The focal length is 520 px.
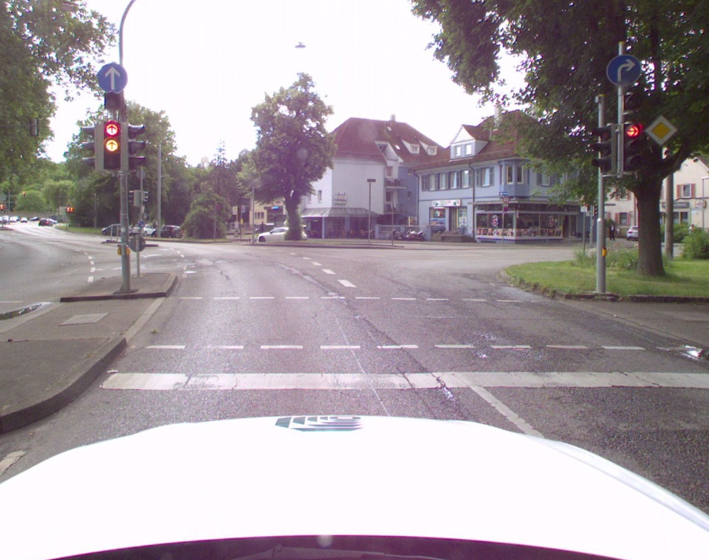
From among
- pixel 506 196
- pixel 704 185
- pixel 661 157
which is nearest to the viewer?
pixel 661 157

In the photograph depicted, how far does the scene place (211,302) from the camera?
9.63 meters

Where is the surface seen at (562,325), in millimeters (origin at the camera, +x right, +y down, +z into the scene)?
(3029, 619, 8200)

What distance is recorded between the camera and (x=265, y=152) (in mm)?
34669

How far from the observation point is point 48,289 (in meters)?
11.8

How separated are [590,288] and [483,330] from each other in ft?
17.6

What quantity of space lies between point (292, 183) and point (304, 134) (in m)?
3.51

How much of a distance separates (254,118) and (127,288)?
87.8 ft

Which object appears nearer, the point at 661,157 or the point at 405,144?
the point at 661,157

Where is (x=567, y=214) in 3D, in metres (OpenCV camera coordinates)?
(18.57, -5.90, 47.76)

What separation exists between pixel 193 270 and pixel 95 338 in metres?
10.2

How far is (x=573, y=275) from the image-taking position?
50.8 feet

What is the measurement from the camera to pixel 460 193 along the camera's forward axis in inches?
1943

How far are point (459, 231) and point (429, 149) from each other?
17.0 m

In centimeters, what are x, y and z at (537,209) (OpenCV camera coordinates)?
(1507, -599, 4509)

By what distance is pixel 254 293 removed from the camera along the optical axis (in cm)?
1083

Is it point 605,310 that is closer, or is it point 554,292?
point 605,310

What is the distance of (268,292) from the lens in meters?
11.0

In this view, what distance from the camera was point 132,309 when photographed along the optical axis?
8.73m

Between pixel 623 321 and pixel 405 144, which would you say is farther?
pixel 405 144

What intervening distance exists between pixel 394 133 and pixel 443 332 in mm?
58944

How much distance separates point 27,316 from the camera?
27.9 ft

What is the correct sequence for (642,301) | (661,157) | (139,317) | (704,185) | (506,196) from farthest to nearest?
(704,185), (506,196), (661,157), (642,301), (139,317)
